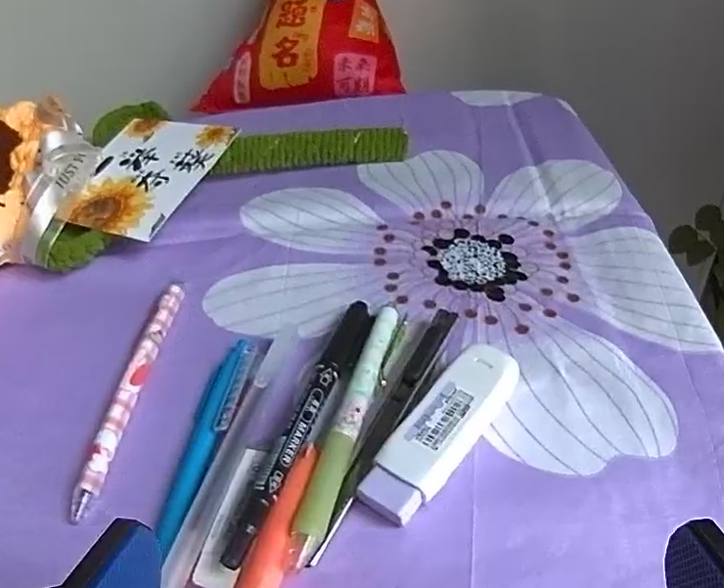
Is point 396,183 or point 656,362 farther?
point 396,183

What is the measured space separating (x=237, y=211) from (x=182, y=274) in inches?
2.19

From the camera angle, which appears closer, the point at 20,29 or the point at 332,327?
the point at 332,327

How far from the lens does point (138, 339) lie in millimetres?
278

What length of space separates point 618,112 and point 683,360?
53.6 cm

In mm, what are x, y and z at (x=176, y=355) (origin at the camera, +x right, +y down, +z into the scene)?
(-86, 27, 268)

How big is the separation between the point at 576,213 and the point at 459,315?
11.8cm

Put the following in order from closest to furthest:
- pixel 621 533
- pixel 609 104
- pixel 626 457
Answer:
pixel 621 533 < pixel 626 457 < pixel 609 104

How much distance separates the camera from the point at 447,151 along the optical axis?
15.12 inches

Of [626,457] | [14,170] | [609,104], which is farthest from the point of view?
[609,104]

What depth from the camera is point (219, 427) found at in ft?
0.727

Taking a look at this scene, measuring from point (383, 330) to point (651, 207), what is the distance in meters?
0.662

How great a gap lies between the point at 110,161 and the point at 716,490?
14.68 inches

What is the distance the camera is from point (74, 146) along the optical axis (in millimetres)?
320

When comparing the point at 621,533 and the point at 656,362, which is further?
the point at 656,362

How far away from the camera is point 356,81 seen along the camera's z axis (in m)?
0.475

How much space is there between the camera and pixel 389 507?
0.190 metres

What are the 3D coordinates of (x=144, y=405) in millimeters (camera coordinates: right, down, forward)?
(-95, 47, 247)

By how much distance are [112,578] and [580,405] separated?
18.9 cm

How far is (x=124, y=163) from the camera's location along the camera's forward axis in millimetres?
355

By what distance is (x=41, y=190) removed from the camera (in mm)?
304

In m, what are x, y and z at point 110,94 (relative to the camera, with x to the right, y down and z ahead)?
(-0.296, -0.236, 0.636)

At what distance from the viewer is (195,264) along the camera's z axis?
0.315 m
